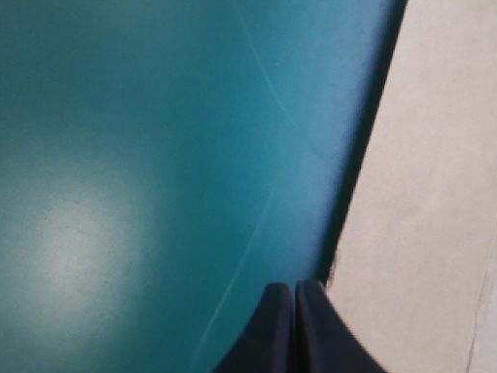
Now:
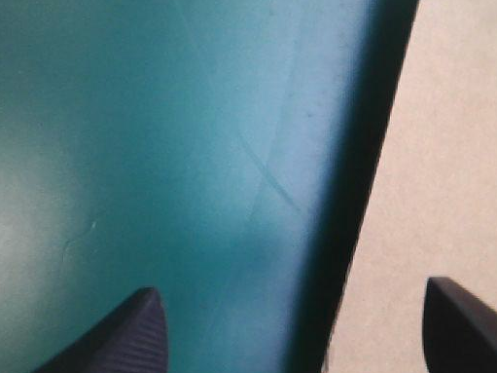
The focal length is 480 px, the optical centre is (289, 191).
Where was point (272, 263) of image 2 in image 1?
[301, 197]
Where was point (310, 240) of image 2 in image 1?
[332, 181]
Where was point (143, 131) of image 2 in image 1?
[206, 93]
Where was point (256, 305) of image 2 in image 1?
[287, 229]
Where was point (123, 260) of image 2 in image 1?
[188, 186]
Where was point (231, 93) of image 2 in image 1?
[272, 66]
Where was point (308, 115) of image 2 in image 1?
[331, 84]
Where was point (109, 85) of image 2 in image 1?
[184, 59]
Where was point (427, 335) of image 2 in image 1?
on the gripper
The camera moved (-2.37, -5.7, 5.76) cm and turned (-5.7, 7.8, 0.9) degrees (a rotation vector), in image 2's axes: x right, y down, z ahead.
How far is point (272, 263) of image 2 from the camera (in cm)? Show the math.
Match in image 1: (301, 197)
Lens distortion: small
Without the rotation = (301, 197) rotated by (5.7, -7.8, -0.9) degrees = (235, 149)
Parallax in y = 149 − 263 = -114 px
Pixels from centre = 149 − 191 = -42 px
Depth = (focal length × move down − pixels from centre × move ahead) ÷ parallax = (480 × (-5.7) − (-42) × 5.76) ÷ (-114) = (-2736 − (-241.92)) ÷ (-114) = -2494.08 ÷ (-114) = 21.9 cm
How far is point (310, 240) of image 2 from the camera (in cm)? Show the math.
Match in image 1: (332, 181)
Lens distortion: small
Without the rotation = (332, 181) rotated by (5.7, -7.8, -0.9) degrees = (266, 133)
Parallax in y = 133 − 240 = -107 px
Pixels from centre = 133 − 191 = -58 px
Depth = (focal length × move down − pixels from centre × move ahead) ÷ parallax = (480 × (-5.7) − (-58) × 5.76) ÷ (-107) = (-2736 − (-334.08)) ÷ (-107) = -2401.92 ÷ (-107) = 22.4 cm
